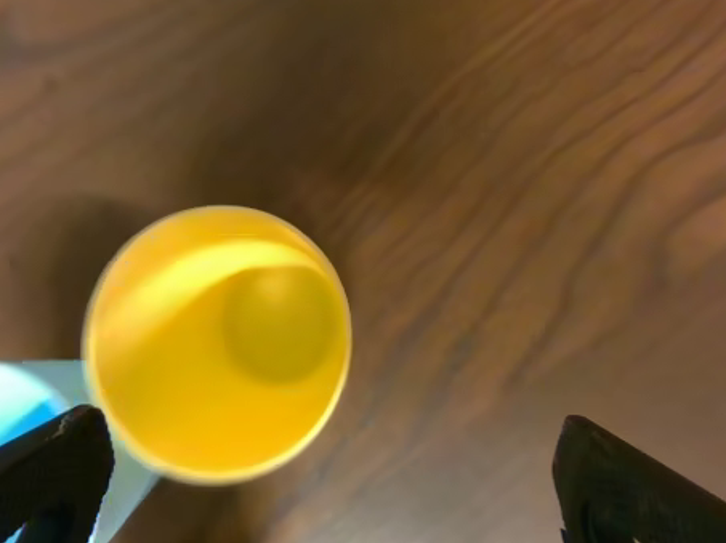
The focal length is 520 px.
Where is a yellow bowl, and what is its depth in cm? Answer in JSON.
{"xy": [218, 324], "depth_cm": 22.4}
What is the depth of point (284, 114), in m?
0.23
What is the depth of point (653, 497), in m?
0.07
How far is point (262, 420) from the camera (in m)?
0.18
